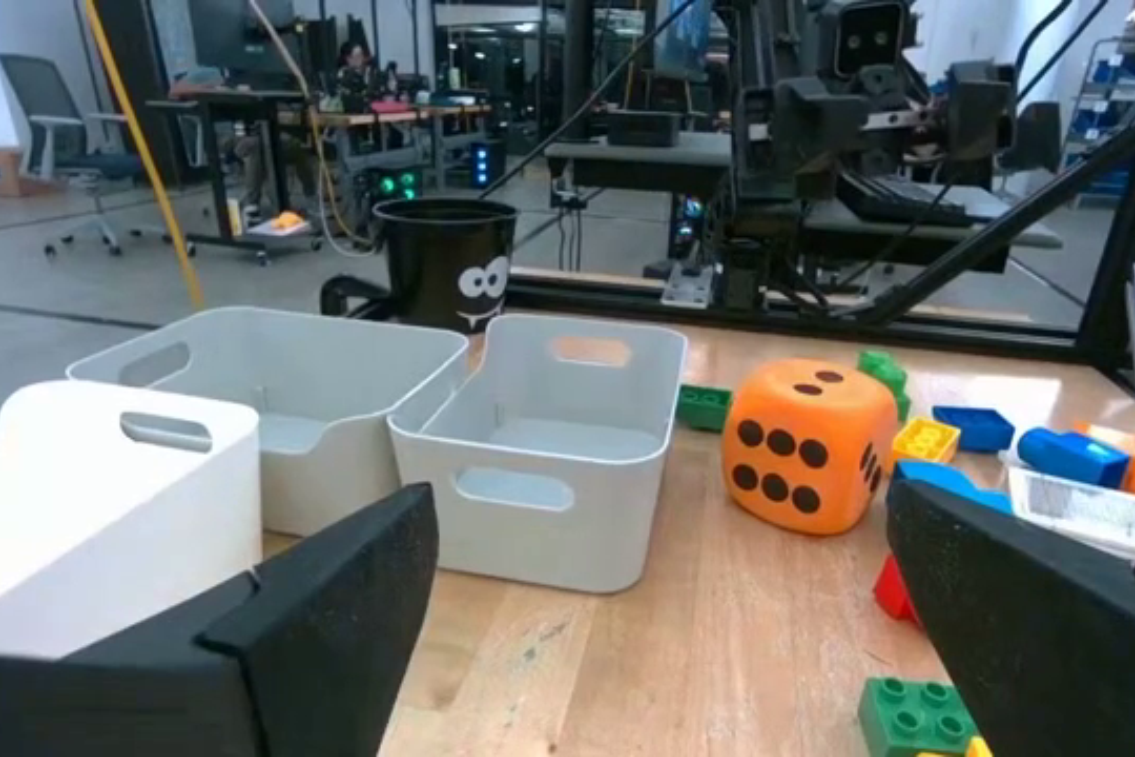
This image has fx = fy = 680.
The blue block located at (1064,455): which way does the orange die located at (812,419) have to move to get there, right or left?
right
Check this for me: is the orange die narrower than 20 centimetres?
yep
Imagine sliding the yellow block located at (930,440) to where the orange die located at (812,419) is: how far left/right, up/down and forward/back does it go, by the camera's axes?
10.0 centimetres to the left, 1.7 centimetres up and 6.9 centimetres back
